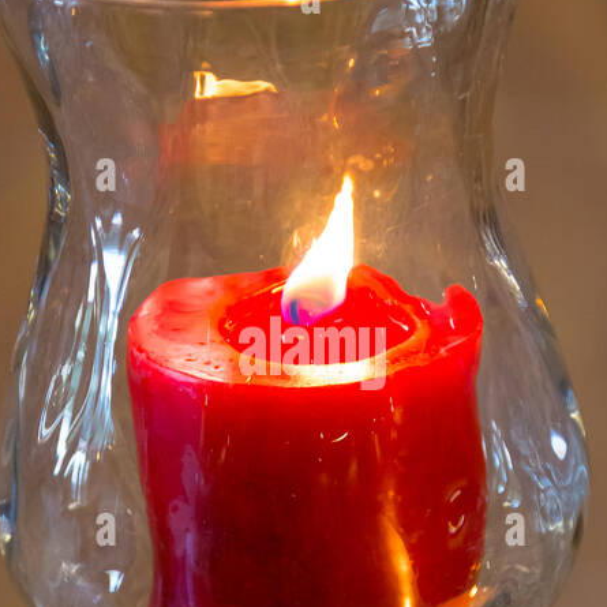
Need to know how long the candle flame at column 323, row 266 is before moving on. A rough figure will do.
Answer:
I'd say 2 centimetres.
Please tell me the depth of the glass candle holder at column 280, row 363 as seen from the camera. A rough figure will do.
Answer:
Maybe 44 centimetres.
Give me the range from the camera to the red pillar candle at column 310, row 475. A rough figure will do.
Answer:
I'd say 44 centimetres.
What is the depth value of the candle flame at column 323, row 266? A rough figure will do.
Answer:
About 44 centimetres from the camera.
